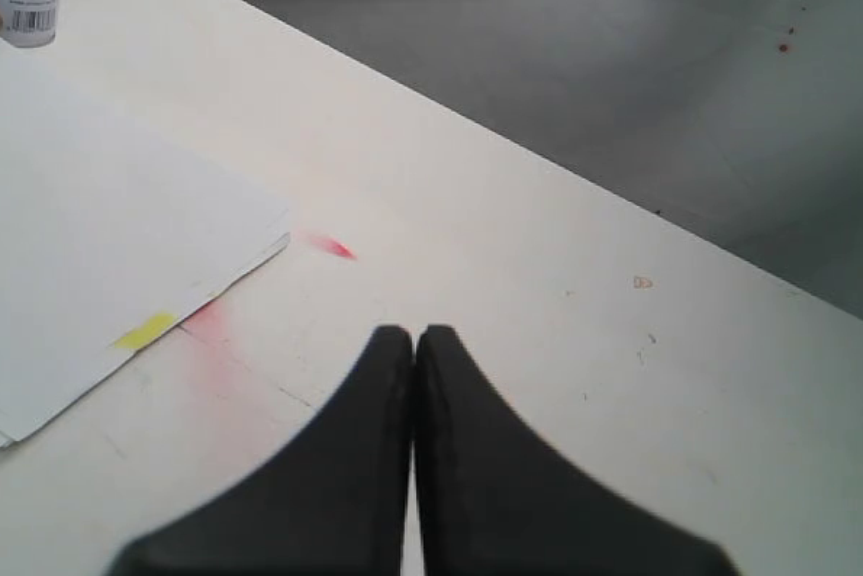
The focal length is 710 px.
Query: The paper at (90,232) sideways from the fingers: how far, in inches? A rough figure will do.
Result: 6 inches to the left or so.
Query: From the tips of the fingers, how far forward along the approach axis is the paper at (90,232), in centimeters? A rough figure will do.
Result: Something like 25 centimeters.
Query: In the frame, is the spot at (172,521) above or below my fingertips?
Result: The spot at (172,521) appears below the fingertips in the frame.
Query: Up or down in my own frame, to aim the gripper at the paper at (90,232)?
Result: Shift down.
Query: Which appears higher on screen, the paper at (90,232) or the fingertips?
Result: The paper at (90,232) is higher in the picture.
